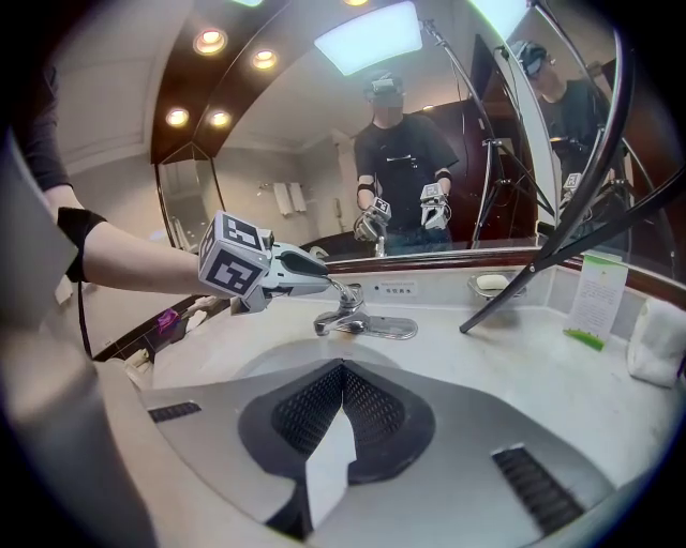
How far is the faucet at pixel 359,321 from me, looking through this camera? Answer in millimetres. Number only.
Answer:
348
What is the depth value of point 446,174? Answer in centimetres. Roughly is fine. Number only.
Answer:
65
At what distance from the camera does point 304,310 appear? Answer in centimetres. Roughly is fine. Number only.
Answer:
52
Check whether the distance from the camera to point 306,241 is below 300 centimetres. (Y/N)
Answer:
Y
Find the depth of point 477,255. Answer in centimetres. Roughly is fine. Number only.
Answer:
27
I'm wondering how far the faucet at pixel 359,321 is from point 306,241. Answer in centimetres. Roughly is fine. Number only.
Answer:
175
